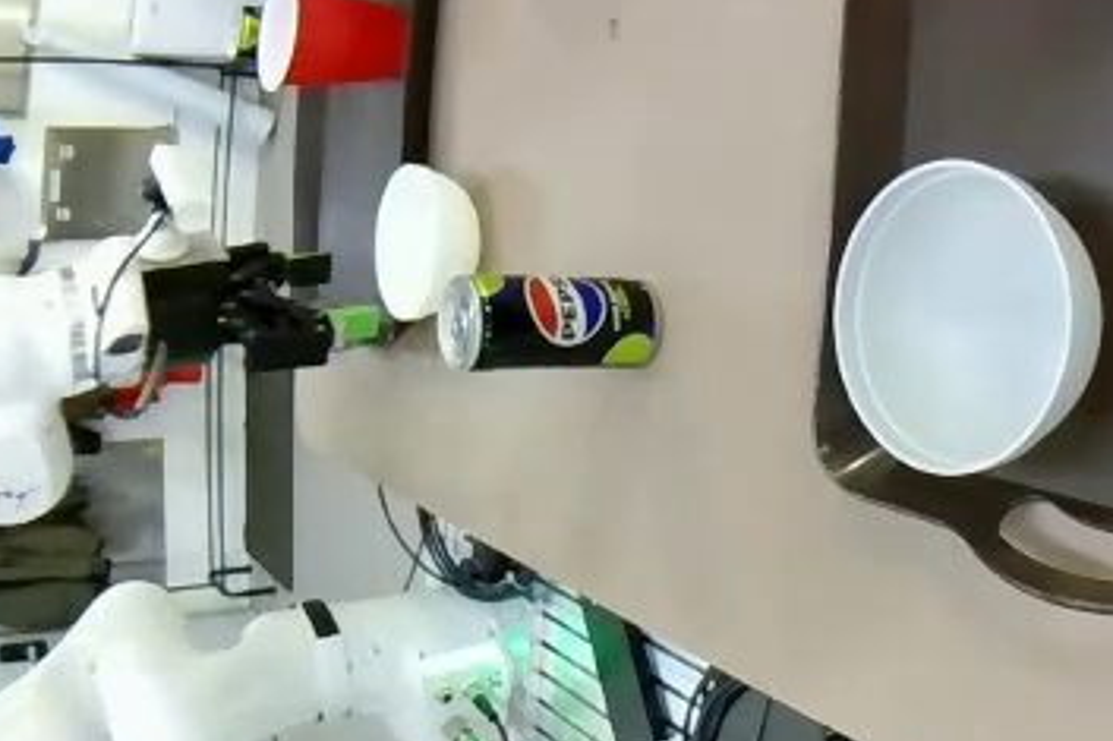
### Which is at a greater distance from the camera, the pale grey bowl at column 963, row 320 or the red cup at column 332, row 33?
The red cup.

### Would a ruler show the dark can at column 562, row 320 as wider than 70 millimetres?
No.

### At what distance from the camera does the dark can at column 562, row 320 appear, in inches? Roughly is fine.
24 inches.

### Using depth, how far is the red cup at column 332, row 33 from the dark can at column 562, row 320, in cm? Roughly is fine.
41 centimetres.

